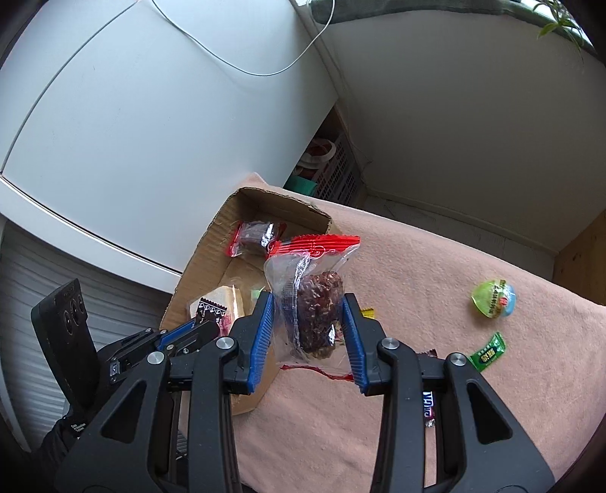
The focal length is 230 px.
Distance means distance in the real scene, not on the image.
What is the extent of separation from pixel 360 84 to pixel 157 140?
20.35 inches

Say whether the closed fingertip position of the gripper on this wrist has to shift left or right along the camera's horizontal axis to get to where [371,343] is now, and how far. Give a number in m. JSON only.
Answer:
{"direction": "right", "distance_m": 0.023}

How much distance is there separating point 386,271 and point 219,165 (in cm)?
33.0

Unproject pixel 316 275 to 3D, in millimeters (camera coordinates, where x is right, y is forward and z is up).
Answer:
(6, 103, -16)

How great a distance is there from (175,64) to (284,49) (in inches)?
10.22

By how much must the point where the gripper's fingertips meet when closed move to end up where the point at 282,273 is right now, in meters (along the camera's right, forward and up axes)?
(-0.011, -0.019, 0.020)

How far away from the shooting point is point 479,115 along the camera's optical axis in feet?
1.26

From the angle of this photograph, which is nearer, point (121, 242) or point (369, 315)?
point (369, 315)

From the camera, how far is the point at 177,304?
0.29 m

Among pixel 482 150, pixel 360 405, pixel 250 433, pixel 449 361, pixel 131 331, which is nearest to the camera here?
pixel 449 361

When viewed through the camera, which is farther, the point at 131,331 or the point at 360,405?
the point at 131,331

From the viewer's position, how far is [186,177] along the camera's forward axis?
343mm

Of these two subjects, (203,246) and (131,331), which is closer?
(203,246)

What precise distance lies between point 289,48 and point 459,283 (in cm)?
55.1

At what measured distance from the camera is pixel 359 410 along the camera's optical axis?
0.20 m

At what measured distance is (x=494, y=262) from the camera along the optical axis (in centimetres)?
19.6

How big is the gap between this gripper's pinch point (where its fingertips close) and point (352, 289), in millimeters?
138

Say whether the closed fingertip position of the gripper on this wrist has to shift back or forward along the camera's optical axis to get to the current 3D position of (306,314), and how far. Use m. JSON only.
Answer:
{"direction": "back", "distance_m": 0.027}

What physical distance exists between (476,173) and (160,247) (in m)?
0.84

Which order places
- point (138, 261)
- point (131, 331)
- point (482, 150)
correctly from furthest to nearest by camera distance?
point (482, 150), point (131, 331), point (138, 261)

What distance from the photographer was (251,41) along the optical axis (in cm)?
32.2

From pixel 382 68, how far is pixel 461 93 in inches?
7.83

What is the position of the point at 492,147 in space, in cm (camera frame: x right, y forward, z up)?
(50.7, 43.8, 25.0)

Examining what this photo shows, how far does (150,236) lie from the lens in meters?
0.32

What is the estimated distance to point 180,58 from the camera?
9.58 inches

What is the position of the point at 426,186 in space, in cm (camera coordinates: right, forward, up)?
(46.4, 78.6, 20.3)

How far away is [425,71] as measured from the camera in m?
0.37
